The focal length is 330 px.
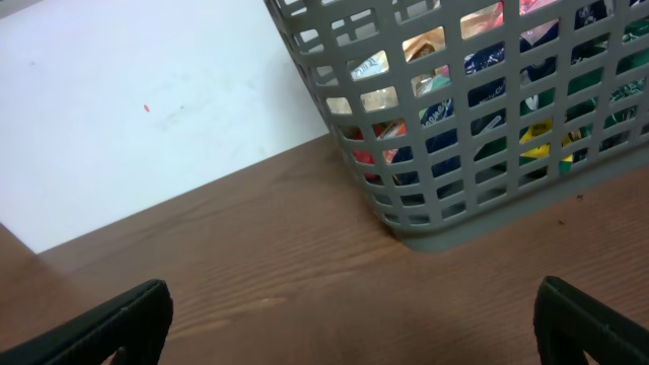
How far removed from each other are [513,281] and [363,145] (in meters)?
0.160

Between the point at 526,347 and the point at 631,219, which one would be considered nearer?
the point at 526,347

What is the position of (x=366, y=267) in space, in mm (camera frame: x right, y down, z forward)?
(39, 83, 322)

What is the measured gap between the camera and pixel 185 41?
0.515 metres

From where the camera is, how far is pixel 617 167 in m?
0.298

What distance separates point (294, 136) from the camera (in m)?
0.624

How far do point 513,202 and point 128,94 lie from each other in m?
0.574

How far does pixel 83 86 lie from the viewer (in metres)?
0.521

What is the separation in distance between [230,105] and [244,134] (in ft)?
0.187

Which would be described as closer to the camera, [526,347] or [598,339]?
[598,339]

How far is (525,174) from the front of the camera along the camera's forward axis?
27.6 cm

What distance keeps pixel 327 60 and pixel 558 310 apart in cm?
16.9

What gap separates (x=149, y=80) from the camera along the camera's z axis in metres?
0.533

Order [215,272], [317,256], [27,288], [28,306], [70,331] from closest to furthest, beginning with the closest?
1. [70,331]
2. [317,256]
3. [215,272]
4. [28,306]
5. [27,288]

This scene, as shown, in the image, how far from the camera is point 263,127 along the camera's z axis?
0.604 m

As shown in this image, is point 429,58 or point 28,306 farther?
point 28,306

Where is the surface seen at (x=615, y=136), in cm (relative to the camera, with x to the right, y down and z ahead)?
(23.8, -3.8, 26.9)

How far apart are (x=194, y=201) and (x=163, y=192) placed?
8.5cm

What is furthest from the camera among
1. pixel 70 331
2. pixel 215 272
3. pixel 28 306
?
pixel 28 306

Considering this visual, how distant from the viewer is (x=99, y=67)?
51.1 cm

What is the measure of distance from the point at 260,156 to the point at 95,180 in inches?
11.84

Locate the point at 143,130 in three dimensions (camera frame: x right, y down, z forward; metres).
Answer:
(-0.318, -0.091, 0.569)

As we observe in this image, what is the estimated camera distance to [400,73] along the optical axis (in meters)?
0.198
